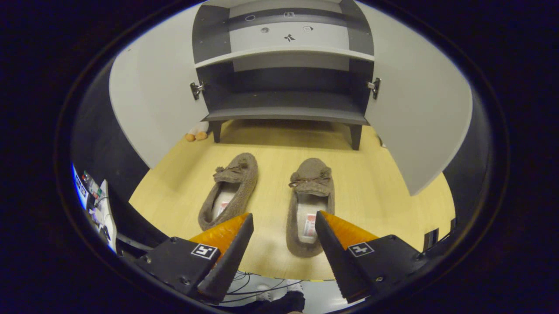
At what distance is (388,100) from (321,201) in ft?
0.84

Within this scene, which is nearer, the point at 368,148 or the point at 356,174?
the point at 356,174

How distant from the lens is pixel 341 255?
0.07 metres

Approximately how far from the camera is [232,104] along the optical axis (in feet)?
1.35

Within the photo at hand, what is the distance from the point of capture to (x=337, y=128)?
48.6cm

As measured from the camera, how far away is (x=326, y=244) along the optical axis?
0.316 feet

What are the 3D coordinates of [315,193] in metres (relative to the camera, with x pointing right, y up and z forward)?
(0.057, -0.062, 0.214)

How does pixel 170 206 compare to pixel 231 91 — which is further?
pixel 231 91

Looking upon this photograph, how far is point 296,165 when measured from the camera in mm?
361

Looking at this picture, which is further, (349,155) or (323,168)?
(349,155)

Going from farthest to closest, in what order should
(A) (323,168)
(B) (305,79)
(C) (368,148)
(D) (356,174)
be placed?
1. (B) (305,79)
2. (C) (368,148)
3. (D) (356,174)
4. (A) (323,168)

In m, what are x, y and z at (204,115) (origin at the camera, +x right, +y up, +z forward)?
(-0.219, 0.147, 0.341)

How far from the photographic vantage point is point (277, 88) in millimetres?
519

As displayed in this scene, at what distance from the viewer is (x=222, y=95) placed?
0.42 meters

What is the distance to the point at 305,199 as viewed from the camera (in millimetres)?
246

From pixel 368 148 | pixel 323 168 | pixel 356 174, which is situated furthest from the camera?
pixel 368 148

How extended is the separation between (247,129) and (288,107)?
21.3 cm

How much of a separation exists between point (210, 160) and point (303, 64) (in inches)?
21.47

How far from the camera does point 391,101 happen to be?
0.17m

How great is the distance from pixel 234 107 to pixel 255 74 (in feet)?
0.84

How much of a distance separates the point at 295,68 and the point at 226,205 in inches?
23.50

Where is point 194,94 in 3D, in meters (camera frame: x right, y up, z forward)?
(-0.225, 0.196, 0.278)

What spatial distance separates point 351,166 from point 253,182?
0.26m
